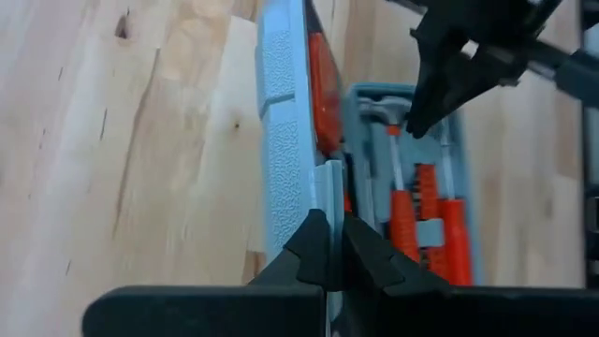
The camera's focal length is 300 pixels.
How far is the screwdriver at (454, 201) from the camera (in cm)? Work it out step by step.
Physical size ~ 2.0 cm
Edge pixels: (440, 203), (463, 201)
Size in pixels = sqrt((463 - 440)**2 + (203 - 201)**2) = 23 px
Distance from the camera = focal length * physical size / size in pixels = 300 * 2.0 / 23 = 26.1 cm
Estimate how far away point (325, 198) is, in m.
0.099
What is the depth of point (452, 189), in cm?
27.6
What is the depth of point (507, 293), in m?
0.035
